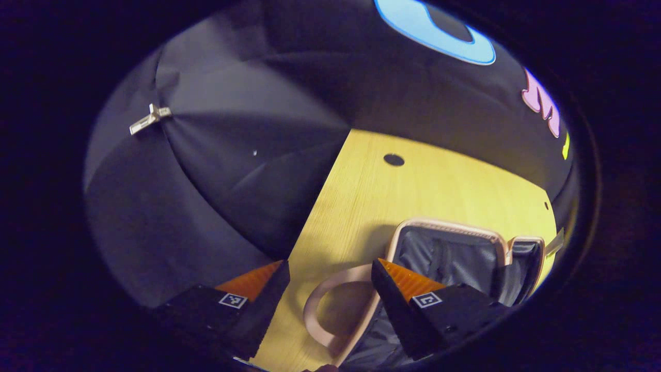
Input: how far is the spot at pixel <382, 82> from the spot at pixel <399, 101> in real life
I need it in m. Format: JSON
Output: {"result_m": 0.064}
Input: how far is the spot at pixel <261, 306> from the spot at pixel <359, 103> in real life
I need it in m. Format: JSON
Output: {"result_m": 0.423}
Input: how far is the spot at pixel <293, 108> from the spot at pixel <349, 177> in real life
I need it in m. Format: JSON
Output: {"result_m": 0.219}
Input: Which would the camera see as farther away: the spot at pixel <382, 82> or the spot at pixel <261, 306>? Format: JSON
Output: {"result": "spot at pixel <382, 82>"}
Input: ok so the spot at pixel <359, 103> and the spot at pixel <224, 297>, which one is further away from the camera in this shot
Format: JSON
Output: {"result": "spot at pixel <359, 103>"}
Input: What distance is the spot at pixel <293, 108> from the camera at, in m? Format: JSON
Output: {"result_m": 0.330}
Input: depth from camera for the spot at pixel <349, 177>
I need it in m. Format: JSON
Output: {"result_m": 0.337}
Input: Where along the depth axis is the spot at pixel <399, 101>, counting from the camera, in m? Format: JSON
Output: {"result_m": 0.296}
